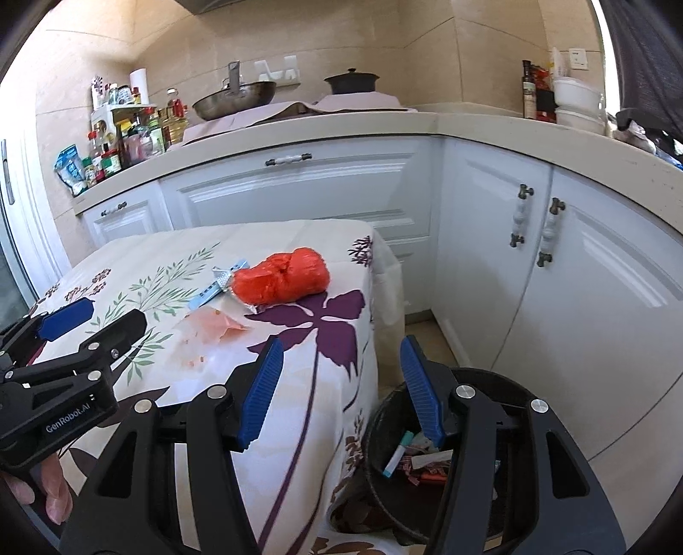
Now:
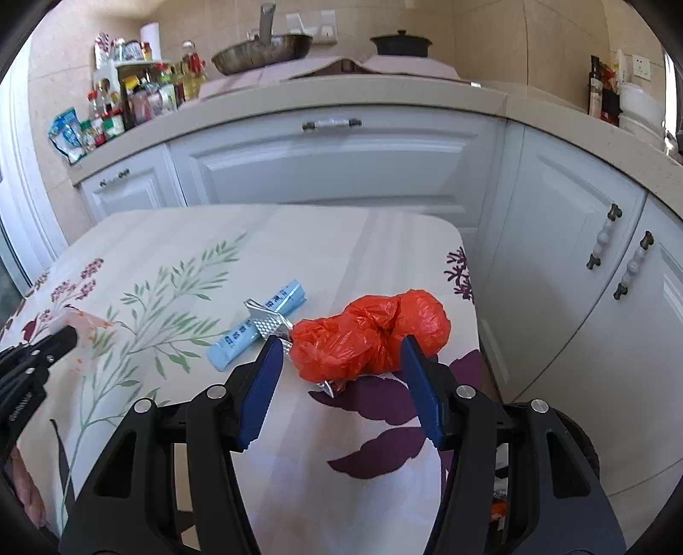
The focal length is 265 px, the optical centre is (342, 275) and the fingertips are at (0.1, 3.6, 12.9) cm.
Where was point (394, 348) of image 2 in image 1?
[289, 279]
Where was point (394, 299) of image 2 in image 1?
[289, 253]
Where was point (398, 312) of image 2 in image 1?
[290, 258]
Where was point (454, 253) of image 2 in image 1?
[361, 239]
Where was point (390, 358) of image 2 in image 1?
[288, 286]
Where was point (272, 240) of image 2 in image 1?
[236, 244]
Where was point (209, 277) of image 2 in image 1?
[193, 269]
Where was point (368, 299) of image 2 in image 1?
[275, 254]
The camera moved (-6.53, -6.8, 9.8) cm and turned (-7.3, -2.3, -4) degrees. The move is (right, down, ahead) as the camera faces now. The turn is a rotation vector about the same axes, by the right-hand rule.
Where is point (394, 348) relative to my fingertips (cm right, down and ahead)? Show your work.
Match in image 1: (289, 279)
Lens distortion: small
Corrected for the turn = (289, 279) rotated by (7.3, 2.3, 4) degrees = (301, 242)
Parallax in y = 242 - 348 = -106 px
Pixels from centre = 242 - 275 = -33 px
Depth = (focal length × move down - pixels from centre × move ahead) / parallax = (265 × (-6.8) - (-33) × 9.8) / (-106) = (-1802 - (-323.4)) / (-106) = -1478.6 / (-106) = 13.9 cm
Right of the camera ≈ 2.9 cm
Down from the camera ≈ 4.0 cm
From the fingertips = (right, down, depth) - fingertips = (2.9, 4.0, 13.9) - (0.1, 3.6, 12.9) = (2.8, 0.4, 1.0) cm
Between the fingers? maybe
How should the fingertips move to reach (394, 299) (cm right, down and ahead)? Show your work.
Match in image 1: (289, 253)
Lens distortion: small
Corrected for the turn = (289, 253) rotated by (7.3, 2.3, 4) degrees = (302, 215)
Parallax in x = 302 - 394 = -92 px
Pixels from centre = 302 - 342 = -40 px
Depth = (focal length × move right - pixels from centre × move ahead) / parallax = (265 × (-6.53) - (-40) × 9.8) / (-92) = (-1730.45 - (-392)) / (-92) = -1338.45 / (-92) = 14.5 cm
Right of the camera = (x - centre x) × depth / focal length = (394 - 342) × 14.5 / 265 = 2.8 cm
Down from the camera = (y - centre y) × depth / focal length = (299 - 275) × 14.5 / 265 = 1.3 cm
From the fingertips = (right, down, depth) - fingertips = (2.8, 1.3, 14.5) - (0.1, 3.6, 12.9) = (2.7, -2.3, 1.6) cm
Between the fingers? no
